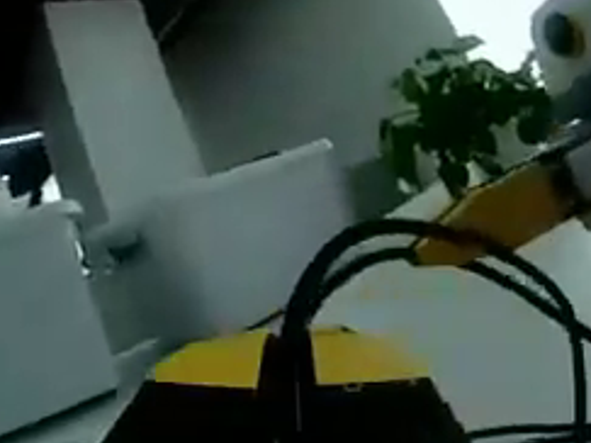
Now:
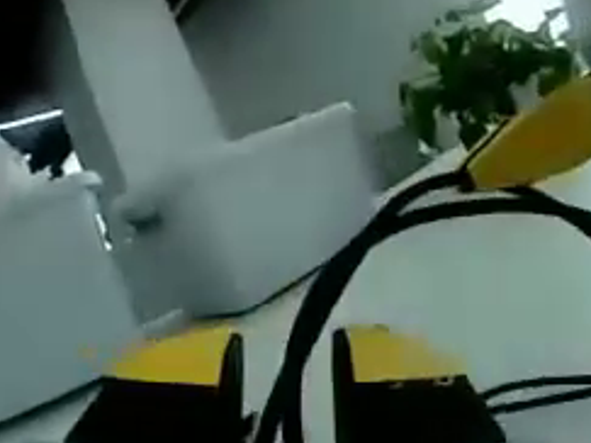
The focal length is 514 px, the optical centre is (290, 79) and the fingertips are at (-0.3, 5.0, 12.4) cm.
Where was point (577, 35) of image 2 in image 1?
[550, 89]
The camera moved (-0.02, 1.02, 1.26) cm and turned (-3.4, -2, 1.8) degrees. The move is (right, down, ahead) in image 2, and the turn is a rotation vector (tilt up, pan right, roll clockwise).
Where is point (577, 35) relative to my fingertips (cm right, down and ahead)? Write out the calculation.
Match in image 1: (550, 89)
Lens distortion: too large to triangulate
Estimated depth ≈ 23.3 cm
Right of the camera ≈ 14.7 cm
Down from the camera ≈ -2.3 cm
Offset = (right, down, depth) − fingertips = (14.7, -2.3, 23.3) − (-0.3, 5.0, 12.4) = (15.0, -7.3, 10.9) cm
If I closed now, would that point be between the fingertips? no
